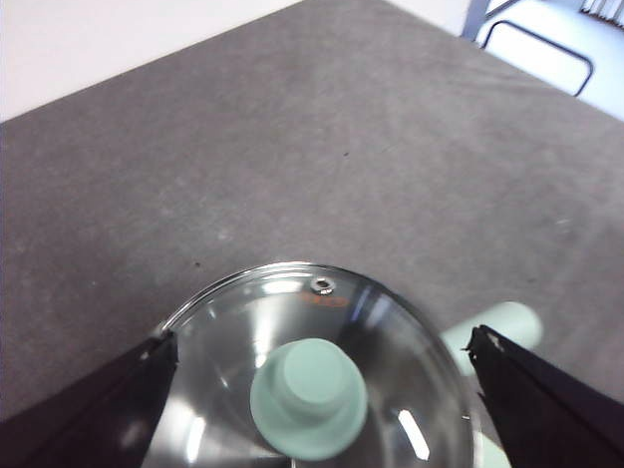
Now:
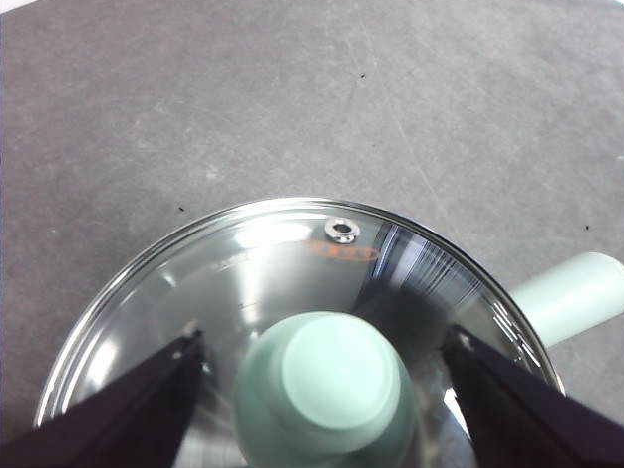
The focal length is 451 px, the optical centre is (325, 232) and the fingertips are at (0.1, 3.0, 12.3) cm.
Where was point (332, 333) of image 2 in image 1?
[313, 348]
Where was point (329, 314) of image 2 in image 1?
[312, 338]
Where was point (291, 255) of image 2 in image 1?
[287, 303]
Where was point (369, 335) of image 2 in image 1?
[334, 349]
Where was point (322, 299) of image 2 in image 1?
[308, 333]
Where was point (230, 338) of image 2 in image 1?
[246, 362]
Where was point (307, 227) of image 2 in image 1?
[299, 282]
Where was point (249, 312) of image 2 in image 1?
[259, 345]
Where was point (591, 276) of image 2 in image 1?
[507, 320]
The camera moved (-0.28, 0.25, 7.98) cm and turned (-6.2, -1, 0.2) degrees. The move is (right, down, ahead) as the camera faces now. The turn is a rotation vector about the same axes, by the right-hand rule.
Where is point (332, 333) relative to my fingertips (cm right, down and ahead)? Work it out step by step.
Same point in image 1: (313, 348)
Lens distortion: small
With the camera's turn undone = (313, 348) rotated by (6.2, 1, -0.2) degrees = (321, 297)
Parallax in y = 297 - 333 = -36 px
Pixels from centre = 297 - 232 = 65 px
Depth = (focal length × move down - pixels from centre × move ahead) / parallax = (451 × 0.25 - 65 × 7.98) / (-36) = (112.75 - 518.7) / (-36) = -405.95 / (-36) = 11.3 cm
Right of the camera = (x - centre x) × depth / focal length = (332 - 325) × 11.3 / 451 = 0.2 cm
Down from the camera = (y - centre y) × depth / focal length = (333 - 232) × 11.3 / 451 = 2.5 cm
Offset = (right, down, depth) - fingertips = (0.2, 2.5, 11.3) - (0.1, 3.0, 12.3) = (0.1, -0.5, -1.0) cm
If I closed now, would that point be between the fingertips? yes
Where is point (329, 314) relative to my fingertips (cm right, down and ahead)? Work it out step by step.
Same point in image 1: (312, 338)
Lens distortion: small, but the parallax is too slight for a reliable depth
Depth by eye ≈ 11.1 cm
Right of the camera = (x - centre x) × depth / focal length = (329 - 325) × 11.1 / 451 = 0.1 cm
Down from the camera = (y - centre y) × depth / focal length = (314 - 232) × 11.1 / 451 = 2.0 cm
Offset = (right, down, depth) - fingertips = (0.1, 2.0, 11.1) - (0.1, 3.0, 12.3) = (0.0, -1.0, -1.2) cm
If I closed now, would that point be between the fingertips? maybe
